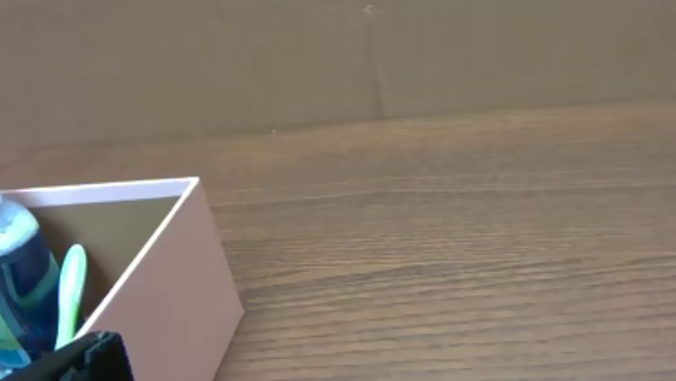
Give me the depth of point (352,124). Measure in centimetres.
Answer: 64.7 cm
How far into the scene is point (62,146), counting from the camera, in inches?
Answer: 28.9 in
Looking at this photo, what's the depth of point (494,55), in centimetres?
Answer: 58.2 cm
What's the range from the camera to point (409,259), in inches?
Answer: 16.6 in
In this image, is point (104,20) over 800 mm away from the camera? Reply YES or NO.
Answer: NO
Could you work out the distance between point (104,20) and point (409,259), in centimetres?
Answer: 43.4 cm
